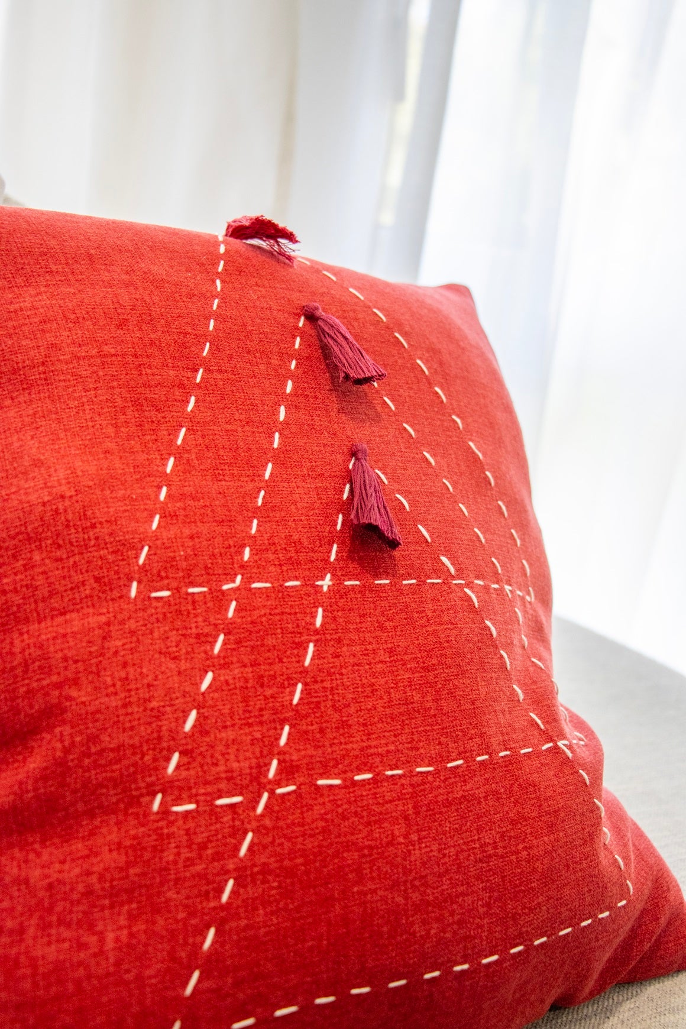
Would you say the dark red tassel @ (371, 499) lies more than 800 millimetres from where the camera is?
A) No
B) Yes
A)
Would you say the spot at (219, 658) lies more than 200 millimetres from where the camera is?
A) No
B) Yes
B)
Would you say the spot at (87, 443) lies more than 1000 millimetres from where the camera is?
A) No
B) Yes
A)
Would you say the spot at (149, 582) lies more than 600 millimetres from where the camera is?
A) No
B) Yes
A)
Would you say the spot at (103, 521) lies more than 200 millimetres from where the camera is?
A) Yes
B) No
A)
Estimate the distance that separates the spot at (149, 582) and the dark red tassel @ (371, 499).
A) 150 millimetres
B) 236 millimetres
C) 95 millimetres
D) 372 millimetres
C)
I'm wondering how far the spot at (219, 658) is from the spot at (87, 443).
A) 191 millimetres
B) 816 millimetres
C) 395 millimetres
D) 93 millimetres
D)
